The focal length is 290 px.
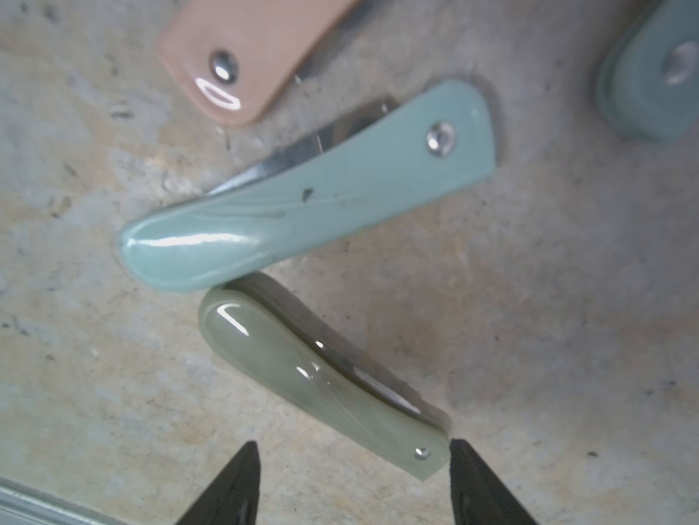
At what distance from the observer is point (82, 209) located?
8.6 cm

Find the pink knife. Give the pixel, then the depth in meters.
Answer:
[243,54], 0.063 meters

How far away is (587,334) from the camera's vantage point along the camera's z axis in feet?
0.294

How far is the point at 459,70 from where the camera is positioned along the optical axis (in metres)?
0.067

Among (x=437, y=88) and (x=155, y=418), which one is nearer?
(x=437, y=88)

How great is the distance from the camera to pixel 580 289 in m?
0.084

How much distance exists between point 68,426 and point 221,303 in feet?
0.337

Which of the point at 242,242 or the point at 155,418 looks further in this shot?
the point at 155,418

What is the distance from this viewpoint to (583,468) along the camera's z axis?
11.2 cm

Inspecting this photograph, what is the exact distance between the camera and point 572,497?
0.119 m

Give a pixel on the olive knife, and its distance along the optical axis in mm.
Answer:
(320, 386), 93 mm

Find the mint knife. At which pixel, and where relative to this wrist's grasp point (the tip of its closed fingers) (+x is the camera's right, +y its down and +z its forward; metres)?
[307, 214], offset (-0.014, -0.066, -0.020)

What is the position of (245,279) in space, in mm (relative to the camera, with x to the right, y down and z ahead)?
(-31, 5, 90)

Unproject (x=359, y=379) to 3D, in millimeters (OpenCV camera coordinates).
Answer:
(4, 38, 100)

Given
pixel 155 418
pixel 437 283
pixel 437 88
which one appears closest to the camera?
pixel 437 88

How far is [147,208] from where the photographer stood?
0.085 metres

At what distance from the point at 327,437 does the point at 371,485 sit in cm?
3.3

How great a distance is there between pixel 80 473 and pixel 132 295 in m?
0.104

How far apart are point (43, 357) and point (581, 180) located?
7.10 inches

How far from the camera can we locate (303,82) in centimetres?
7.0
